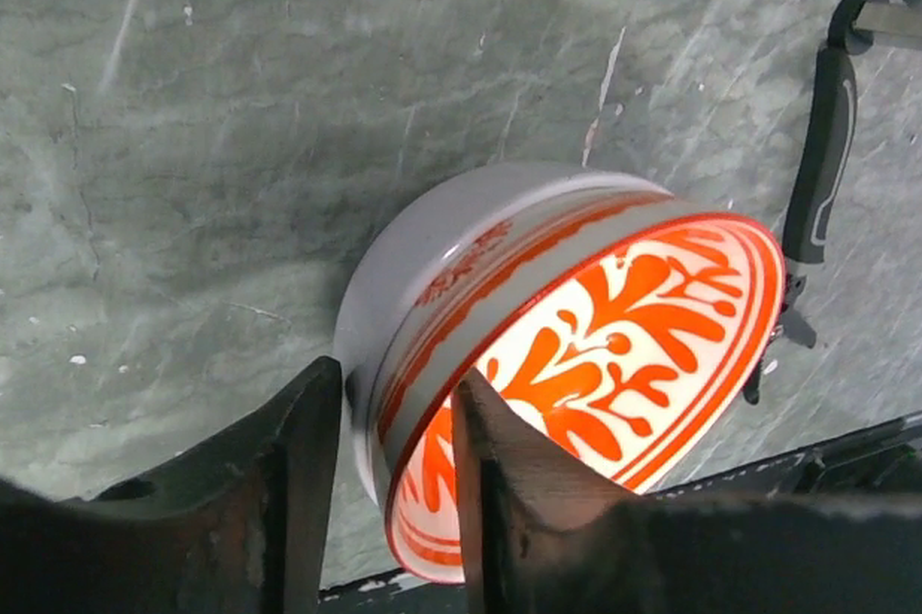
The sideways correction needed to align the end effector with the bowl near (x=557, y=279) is 3.0 centimeters to the right.
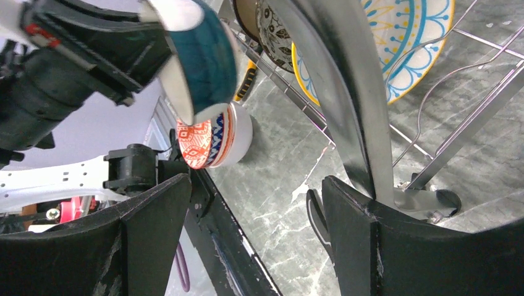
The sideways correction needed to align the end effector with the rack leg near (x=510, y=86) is 19.6 centimeters to the right.
